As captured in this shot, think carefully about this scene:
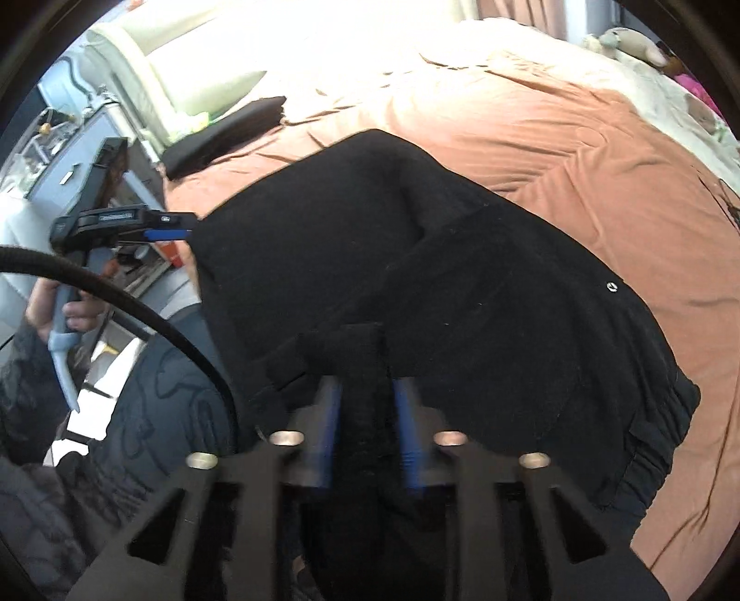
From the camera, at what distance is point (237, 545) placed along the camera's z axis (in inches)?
1.48

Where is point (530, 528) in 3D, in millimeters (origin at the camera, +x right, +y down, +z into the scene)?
(36, 47, 42)

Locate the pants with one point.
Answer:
(486, 259)

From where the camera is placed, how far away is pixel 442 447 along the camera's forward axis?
0.071 meters

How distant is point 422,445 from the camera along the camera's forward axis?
73 mm

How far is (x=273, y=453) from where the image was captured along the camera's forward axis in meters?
0.067

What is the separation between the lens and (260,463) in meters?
0.063

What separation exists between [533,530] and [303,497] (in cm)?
5.6

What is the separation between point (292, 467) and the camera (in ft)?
0.219

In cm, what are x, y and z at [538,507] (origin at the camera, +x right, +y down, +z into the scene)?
(3.8, 4.3, 4.4)

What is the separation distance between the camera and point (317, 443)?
74 mm

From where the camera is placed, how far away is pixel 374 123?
1.748ft
